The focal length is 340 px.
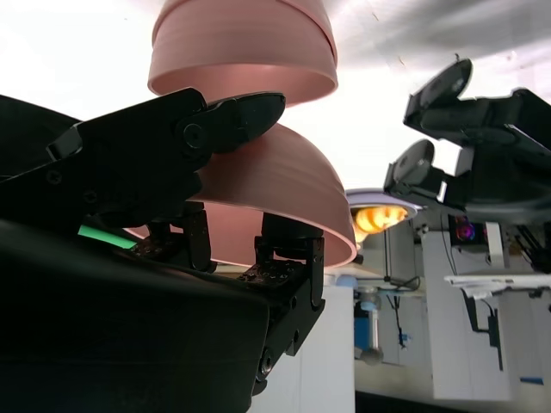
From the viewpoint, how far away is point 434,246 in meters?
2.125

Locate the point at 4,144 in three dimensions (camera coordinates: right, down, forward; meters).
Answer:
(-0.525, -0.124, 0.645)

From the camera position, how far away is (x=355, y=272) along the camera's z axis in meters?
1.701

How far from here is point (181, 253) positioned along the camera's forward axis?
0.412 ft

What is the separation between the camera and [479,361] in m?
1.851

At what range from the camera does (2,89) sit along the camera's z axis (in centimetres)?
38.3

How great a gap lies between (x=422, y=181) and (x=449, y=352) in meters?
2.098

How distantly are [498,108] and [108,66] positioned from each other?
0.345 m

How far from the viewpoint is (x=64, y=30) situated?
0.948ft

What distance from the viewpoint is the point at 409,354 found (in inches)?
112.42

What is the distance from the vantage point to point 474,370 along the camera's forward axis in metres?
1.856

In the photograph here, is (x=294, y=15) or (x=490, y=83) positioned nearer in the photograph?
(x=294, y=15)

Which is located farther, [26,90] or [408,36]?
[26,90]

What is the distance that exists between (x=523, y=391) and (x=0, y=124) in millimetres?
2954

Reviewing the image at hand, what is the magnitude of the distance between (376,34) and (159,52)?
0.631ft

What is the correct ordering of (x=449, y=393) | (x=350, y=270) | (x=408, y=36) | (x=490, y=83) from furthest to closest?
(x=449, y=393) > (x=350, y=270) > (x=490, y=83) > (x=408, y=36)

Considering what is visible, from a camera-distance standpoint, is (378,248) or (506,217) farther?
(378,248)

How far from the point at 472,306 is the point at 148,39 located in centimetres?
203.9

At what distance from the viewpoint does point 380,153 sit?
21.11 inches

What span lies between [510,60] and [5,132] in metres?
0.815

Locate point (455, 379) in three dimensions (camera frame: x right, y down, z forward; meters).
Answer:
(1.004, 0.967, 1.892)

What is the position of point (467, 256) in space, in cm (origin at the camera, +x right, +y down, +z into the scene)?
(113.3, 28.9, 201.7)

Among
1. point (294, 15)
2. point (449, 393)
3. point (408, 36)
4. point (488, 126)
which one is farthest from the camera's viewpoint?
point (449, 393)
